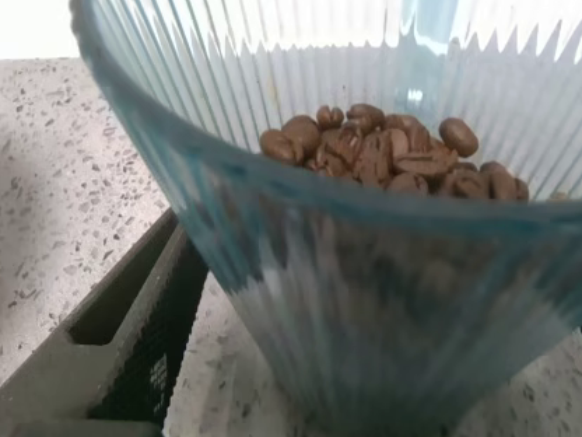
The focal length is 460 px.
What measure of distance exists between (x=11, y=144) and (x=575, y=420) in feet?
0.74

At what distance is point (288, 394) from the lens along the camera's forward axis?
0.411 feet

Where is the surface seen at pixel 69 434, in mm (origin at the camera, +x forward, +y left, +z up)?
(65, 30, -30)

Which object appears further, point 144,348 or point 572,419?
point 572,419

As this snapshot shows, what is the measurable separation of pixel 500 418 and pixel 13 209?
7.06 inches

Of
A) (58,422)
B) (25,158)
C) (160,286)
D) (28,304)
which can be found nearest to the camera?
(58,422)

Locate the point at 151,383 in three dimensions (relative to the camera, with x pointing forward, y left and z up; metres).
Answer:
(0.087, 0.025, -0.031)

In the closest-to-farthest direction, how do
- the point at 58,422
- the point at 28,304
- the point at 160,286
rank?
1. the point at 58,422
2. the point at 160,286
3. the point at 28,304

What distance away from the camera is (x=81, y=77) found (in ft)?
0.74

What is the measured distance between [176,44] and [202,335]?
0.277 feet

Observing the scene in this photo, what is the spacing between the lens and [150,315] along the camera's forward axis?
0.281 ft

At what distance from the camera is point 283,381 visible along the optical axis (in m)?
0.12

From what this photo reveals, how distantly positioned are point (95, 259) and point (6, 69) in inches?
5.14

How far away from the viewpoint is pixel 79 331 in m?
0.08

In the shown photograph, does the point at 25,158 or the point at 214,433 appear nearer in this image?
the point at 214,433

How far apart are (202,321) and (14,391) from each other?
73mm

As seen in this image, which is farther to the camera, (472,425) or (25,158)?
(25,158)

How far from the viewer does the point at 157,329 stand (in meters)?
0.09

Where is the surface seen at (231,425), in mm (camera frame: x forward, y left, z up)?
(124, 16, -56)

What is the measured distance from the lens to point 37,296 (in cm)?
15.5

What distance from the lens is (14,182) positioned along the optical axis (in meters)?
0.19

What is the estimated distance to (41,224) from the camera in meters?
0.17

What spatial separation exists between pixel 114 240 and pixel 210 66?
8.4 centimetres
